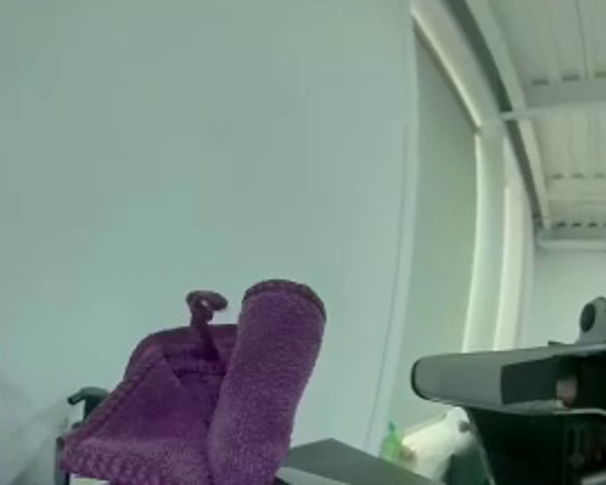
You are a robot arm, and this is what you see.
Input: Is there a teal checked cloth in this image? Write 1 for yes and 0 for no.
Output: 0
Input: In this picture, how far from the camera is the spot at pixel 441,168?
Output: 180.1 cm
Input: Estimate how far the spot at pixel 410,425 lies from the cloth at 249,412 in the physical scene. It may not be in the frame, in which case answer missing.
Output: 185.0 cm
